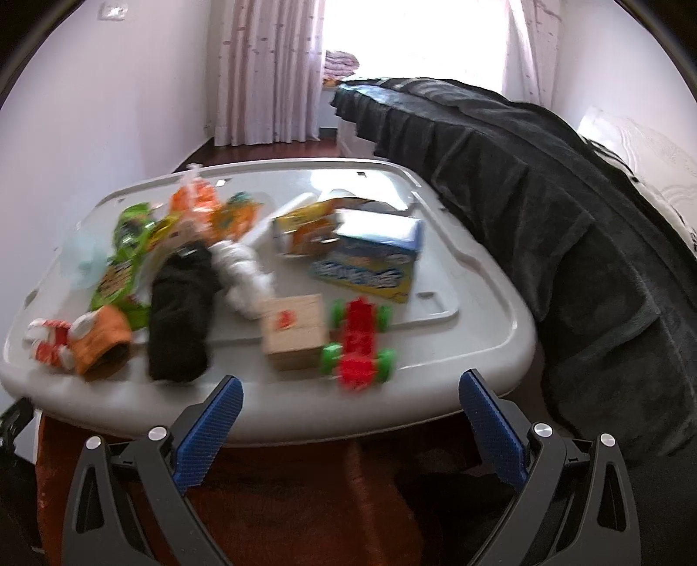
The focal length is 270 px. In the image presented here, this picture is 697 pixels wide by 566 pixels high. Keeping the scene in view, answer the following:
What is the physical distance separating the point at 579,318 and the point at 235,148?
2.104 metres

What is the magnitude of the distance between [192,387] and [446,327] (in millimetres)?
187

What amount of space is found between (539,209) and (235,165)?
455mm

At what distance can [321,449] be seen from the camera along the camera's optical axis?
0.182 metres

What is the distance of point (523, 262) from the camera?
239 mm

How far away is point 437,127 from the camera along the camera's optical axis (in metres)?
0.365

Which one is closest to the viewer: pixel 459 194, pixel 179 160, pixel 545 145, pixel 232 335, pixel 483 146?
pixel 232 335

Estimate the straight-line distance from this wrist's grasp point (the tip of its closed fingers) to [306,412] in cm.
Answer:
4.0

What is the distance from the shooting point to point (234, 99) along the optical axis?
1.328 meters

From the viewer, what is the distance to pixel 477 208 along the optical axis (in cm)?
32.1

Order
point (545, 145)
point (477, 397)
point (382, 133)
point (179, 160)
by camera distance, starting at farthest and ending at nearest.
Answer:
point (179, 160) > point (382, 133) > point (545, 145) > point (477, 397)

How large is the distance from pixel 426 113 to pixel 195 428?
54.3 cm

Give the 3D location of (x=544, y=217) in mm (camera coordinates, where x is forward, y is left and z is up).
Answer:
(211, -196, 87)

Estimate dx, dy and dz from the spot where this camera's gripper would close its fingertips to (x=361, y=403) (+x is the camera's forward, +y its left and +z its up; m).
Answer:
(0.020, -0.004, -0.023)

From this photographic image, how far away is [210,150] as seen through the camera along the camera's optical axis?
4.945 feet

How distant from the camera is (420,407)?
0.506ft

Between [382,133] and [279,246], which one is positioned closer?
[279,246]

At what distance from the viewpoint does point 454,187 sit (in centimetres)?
33.9

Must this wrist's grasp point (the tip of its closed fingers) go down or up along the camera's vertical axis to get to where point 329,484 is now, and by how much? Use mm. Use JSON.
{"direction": "down", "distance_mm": 104}

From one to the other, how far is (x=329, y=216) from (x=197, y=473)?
205mm

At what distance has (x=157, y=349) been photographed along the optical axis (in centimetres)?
11.9

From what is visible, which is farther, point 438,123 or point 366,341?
point 438,123

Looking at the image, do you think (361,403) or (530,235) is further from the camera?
(530,235)

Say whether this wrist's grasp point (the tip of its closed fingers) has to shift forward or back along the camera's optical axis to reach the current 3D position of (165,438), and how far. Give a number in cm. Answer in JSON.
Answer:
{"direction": "back", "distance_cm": 7.1}

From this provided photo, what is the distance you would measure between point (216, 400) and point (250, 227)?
0.705 feet

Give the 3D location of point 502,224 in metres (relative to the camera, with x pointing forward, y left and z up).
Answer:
(0.276, -0.181, 0.095)

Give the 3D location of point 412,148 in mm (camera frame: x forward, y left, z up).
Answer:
(449, -117, 298)
